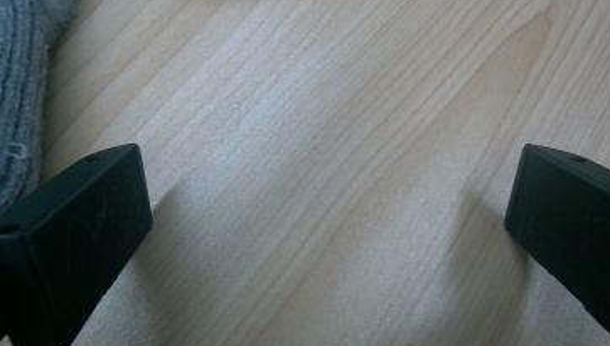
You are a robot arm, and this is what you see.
(1) Camera-to-spot at pixel [108, 127] range? Report lengths in mm. Roughly is fine. Format: JSON
Solution: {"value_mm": 105}
(2) Give an estimate of the distance between the spot at pixel [263, 46] and the spot at pixel [152, 9]. Report lengths in mm. Roughly is fine. Format: JSON
Solution: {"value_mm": 41}
(3) what's the real distance the spot at pixel [514, 211] to the spot at pixel [108, 127]
Report lengths in mm. Roughly is fine. Format: JSON
Solution: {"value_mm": 110}
(4) Between the spot at pixel [61, 156] and the spot at pixel [403, 267], what's the distance? Report lengths in mm. Roughly is fine. Format: JSON
Solution: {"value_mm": 98}
(5) Need the closer of the spot at pixel [403, 267] and the spot at pixel [152, 9] to the camera. Format: JSON
Solution: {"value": "spot at pixel [403, 267]"}
(6) farther from camera: the spot at pixel [199, 233] or the spot at pixel [263, 46]? Format: JSON
Solution: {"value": "spot at pixel [263, 46]"}
(7) Tell me how far into the scene the spot at pixel [514, 211] sits, measured from the camera. Report lengths in mm. Roughly is fine. Format: JSON
Solution: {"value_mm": 85}
